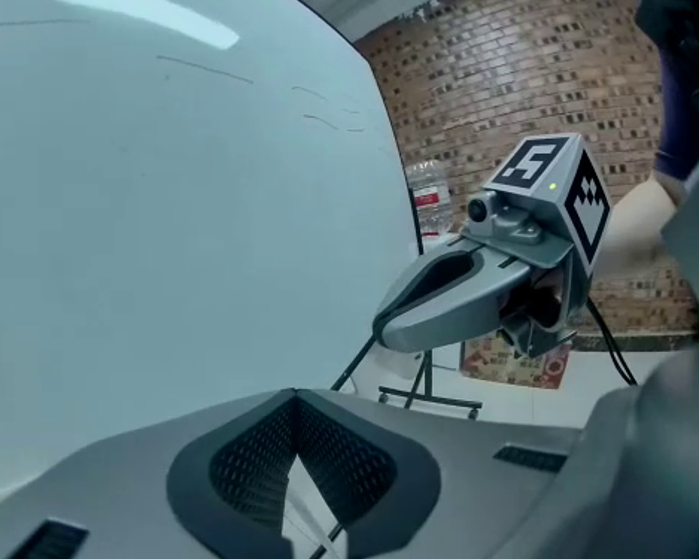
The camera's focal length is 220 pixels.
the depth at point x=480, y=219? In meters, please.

0.164 meters.

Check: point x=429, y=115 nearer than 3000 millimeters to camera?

yep

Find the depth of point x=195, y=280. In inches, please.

Maybe 7.7 inches.

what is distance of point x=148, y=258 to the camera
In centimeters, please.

It's 15.2 centimeters away.

